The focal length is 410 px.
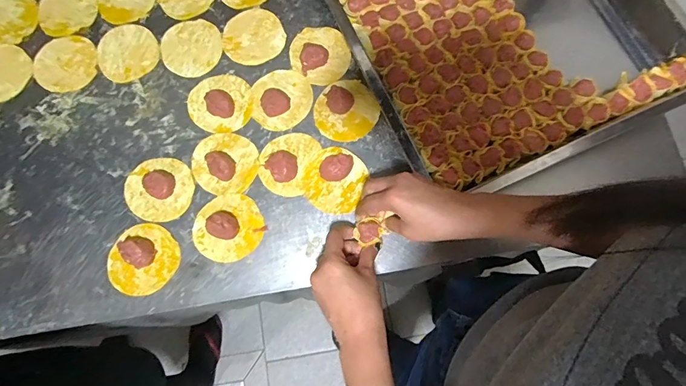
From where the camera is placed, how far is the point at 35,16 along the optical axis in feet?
1.85

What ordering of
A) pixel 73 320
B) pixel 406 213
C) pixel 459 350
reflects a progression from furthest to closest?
pixel 73 320
pixel 406 213
pixel 459 350

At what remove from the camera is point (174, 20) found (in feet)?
1.85

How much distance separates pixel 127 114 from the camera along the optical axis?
52.9 cm

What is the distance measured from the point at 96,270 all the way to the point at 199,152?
0.608 ft

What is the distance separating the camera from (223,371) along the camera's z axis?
3.992 ft

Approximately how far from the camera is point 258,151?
52.0 cm

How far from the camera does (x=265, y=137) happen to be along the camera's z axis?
524mm

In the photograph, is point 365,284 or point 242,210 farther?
point 242,210

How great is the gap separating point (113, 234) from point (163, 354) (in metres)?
0.84

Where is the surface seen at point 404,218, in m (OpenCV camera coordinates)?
(0.062, 0.025, 0.410)

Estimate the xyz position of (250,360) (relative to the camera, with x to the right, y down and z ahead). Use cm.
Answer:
(-28.2, 51.1, 123.8)

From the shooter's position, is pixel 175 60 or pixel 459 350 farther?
pixel 175 60

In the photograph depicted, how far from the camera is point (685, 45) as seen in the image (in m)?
0.49

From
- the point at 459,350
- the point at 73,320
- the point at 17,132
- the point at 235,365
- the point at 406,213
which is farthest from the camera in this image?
the point at 235,365

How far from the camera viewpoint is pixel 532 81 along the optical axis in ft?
1.64

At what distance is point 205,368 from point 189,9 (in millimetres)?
942

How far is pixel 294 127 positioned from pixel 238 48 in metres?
0.14

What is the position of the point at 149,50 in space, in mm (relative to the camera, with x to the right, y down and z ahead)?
(-264, -195, 554)

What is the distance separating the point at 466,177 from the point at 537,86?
151mm

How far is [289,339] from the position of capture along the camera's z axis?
1257 millimetres

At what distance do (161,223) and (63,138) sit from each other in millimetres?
173
